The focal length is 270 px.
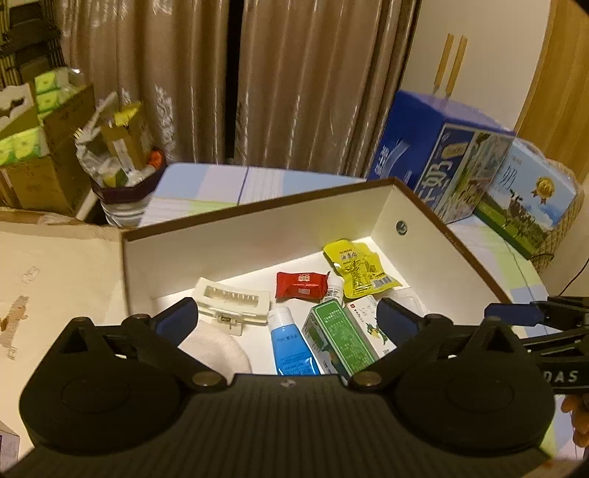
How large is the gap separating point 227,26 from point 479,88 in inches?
41.41

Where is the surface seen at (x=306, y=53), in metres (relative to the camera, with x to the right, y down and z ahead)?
(0.082, -0.821, 1.062)

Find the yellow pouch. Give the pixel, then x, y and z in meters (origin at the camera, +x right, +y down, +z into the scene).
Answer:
[359, 274], at (0.093, 0.053, 0.349)

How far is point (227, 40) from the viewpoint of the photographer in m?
1.016

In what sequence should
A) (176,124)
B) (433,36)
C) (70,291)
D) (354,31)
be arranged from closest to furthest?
(70,291), (433,36), (354,31), (176,124)

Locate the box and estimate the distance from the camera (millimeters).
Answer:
(437, 257), 312 millimeters

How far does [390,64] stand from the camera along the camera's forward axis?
1.052 m

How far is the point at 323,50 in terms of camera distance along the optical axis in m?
1.079

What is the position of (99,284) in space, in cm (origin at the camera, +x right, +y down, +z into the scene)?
(-48.8, 13.2, 58.2)

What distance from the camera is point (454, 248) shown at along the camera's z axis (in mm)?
286

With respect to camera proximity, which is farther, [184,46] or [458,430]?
[184,46]

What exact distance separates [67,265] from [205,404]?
2.707ft

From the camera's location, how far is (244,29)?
3.211 feet

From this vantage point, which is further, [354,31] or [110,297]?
[354,31]

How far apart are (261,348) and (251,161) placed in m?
1.299

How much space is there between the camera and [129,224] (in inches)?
33.66

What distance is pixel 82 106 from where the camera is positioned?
0.734 metres

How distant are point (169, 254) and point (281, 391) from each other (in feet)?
0.780

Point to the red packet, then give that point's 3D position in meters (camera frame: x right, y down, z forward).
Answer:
[302, 285], at (0.017, 0.060, 0.317)

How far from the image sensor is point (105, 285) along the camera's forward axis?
585mm
